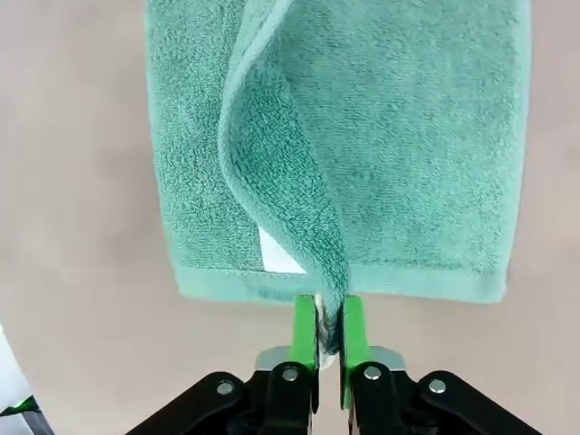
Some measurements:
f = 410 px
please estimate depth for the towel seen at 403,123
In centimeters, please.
19.1 centimeters
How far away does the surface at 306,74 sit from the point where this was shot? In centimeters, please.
19.7 centimeters
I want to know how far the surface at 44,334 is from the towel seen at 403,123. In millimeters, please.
378 millimeters
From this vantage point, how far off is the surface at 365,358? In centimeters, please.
11.1 centimeters
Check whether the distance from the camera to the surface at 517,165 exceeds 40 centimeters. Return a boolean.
false
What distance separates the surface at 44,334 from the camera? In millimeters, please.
348 millimeters
